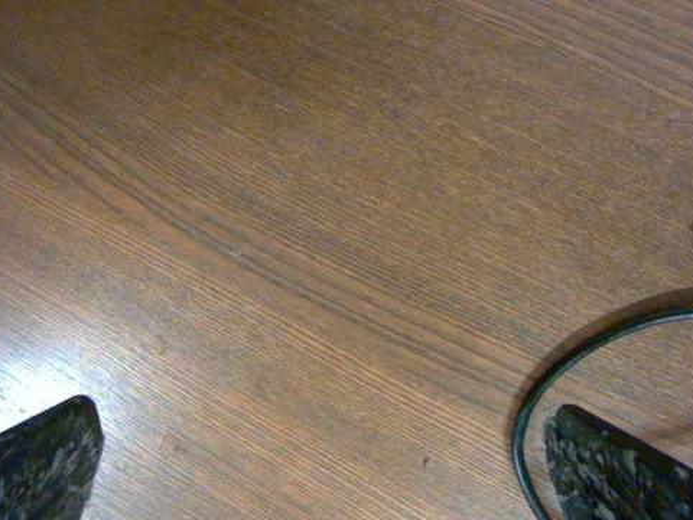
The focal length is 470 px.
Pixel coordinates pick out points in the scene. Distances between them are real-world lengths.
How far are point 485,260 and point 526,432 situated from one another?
0.268 ft

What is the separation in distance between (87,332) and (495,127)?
23.4 cm

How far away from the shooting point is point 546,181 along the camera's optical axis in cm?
22.6

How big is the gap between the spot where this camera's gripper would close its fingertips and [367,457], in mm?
143

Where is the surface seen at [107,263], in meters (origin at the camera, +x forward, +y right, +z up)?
(0.246, -0.127, -0.002)

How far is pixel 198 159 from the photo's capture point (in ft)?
0.804

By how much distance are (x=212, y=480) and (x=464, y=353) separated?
0.139 meters

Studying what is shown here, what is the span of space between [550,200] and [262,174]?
143mm

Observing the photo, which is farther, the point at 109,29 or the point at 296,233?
the point at 109,29

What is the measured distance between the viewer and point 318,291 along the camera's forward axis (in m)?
0.233

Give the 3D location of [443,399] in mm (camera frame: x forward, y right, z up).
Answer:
(223, 46, -66)

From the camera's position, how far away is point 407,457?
0.222 metres

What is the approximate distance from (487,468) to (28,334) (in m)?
0.246

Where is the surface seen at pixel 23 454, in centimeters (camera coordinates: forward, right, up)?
(6.9, -4.9, -2.9)

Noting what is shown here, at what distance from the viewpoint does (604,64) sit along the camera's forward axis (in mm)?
228

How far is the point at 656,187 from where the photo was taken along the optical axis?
22.1cm

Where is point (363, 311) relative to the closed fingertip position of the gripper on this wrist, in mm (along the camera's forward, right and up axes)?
(135, 11, 9)

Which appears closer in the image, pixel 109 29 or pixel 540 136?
pixel 540 136

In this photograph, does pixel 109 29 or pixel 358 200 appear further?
pixel 109 29

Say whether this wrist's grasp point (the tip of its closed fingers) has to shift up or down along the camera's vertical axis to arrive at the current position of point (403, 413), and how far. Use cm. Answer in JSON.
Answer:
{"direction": "down", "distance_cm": 3.9}

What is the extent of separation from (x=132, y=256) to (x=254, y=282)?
6.9 centimetres

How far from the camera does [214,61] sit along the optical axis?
0.249m

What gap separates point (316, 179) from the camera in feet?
0.780

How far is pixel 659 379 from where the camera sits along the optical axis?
0.702 feet

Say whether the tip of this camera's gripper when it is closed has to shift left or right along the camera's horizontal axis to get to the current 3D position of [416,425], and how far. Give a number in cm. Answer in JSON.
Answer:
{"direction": "right", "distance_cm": 3.7}
